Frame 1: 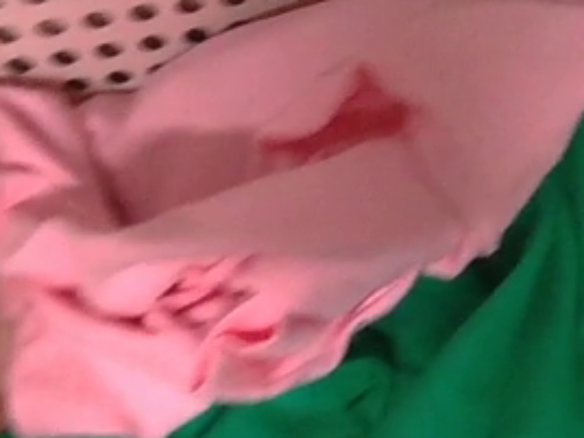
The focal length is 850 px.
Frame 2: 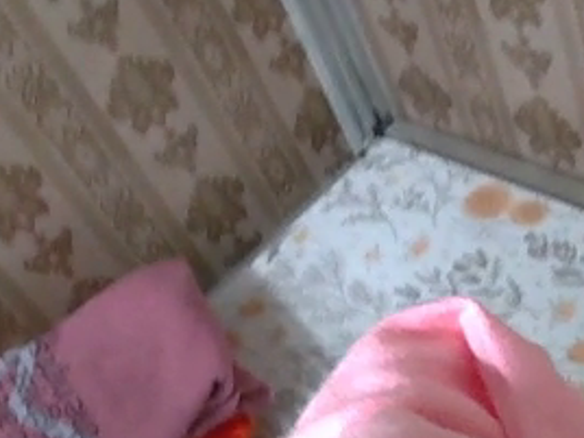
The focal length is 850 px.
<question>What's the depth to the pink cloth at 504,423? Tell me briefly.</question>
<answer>That's 0.117 metres.</answer>
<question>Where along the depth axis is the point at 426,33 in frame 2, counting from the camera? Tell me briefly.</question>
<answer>The camera is 0.718 metres from the point at 426,33 in frame 2.</answer>
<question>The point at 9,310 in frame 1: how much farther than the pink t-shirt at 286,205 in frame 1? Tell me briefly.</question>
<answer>Roughly 0.059 metres farther from the camera.</answer>
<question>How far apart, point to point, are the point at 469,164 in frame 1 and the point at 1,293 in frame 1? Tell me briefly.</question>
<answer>0.157 metres or so.</answer>
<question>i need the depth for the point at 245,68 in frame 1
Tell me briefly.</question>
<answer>Its depth is about 0.263 metres.</answer>
